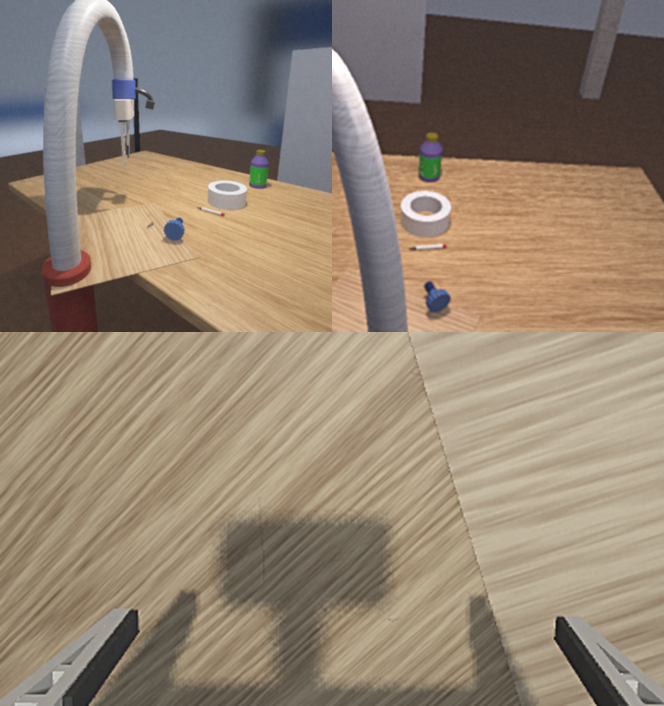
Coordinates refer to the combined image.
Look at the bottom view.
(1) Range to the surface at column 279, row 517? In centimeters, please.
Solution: 29.4 cm
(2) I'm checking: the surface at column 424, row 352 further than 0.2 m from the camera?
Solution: yes
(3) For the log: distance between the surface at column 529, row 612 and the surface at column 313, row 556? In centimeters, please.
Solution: 9.9 cm
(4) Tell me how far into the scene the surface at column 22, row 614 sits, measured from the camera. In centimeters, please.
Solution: 30.6 cm
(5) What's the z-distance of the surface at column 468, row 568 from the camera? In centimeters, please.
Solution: 30.0 cm
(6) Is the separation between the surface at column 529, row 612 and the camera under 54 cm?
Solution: yes
